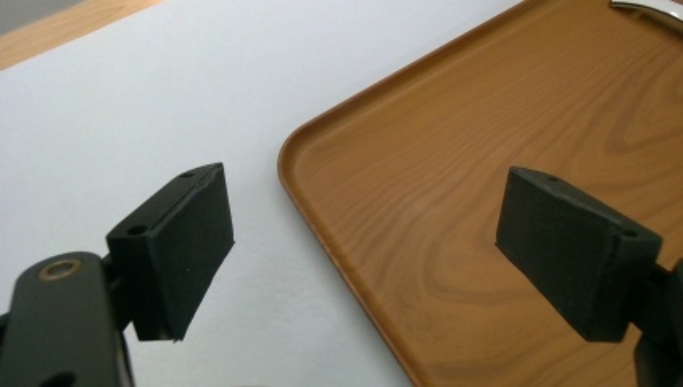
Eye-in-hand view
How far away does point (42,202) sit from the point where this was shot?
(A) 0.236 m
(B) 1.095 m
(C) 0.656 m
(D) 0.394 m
(A) 0.236 m
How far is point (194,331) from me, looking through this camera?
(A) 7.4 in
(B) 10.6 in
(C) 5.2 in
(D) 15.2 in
(A) 7.4 in
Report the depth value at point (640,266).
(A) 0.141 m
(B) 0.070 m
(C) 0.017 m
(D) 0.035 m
(B) 0.070 m
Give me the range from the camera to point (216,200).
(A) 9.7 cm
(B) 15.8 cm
(A) 9.7 cm
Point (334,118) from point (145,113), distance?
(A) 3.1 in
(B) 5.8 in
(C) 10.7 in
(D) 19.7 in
(B) 5.8 in
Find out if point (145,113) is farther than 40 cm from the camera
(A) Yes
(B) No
(B) No
